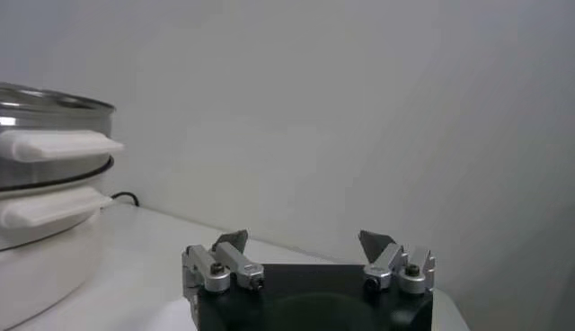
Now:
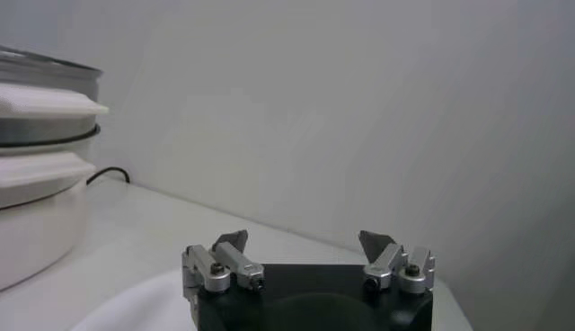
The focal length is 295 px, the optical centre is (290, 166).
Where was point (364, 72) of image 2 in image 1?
[361, 94]
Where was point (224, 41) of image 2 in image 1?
[226, 69]
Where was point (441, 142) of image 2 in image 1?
[439, 158]
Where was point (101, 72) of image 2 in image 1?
[113, 108]
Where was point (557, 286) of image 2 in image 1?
[563, 296]
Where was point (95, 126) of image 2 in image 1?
[109, 158]
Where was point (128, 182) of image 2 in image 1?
[137, 205]
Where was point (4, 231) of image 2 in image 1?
[30, 265]
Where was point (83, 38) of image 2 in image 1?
[92, 70]
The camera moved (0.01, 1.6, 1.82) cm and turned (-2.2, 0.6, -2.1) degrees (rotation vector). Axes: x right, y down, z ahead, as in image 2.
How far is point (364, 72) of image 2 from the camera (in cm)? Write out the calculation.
In image 1: (361, 94)
Lens distortion: small
With the camera's turn undone = (361, 94) rotated by (2.2, -0.6, 2.1) degrees = (361, 85)
Shift in y = 85 - 72 = 13 px
Pixels from centre = 85 - 166 = -81 px
Depth = (focal length * move down - pixels from centre * move ahead) / shift = (295 * 1.6 - (-81) * 1.82) / 13 = (472 - (-147.42)) / 13 = 619.42 / 13 = 47.6 cm
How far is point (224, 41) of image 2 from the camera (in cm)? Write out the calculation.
In image 1: (226, 69)
Lens distortion: small
With the camera's turn undone = (226, 69) rotated by (2.2, -0.6, 2.1) degrees = (226, 54)
Shift in y = 54 - 41 = 13 px
Pixels from centre = 54 - 166 = -112 px
Depth = (focal length * move down - pixels from centre * move ahead) / shift = (295 * 1.6 - (-112) * 1.82) / 13 = (472 - (-203.84)) / 13 = 675.84 / 13 = 52.0 cm
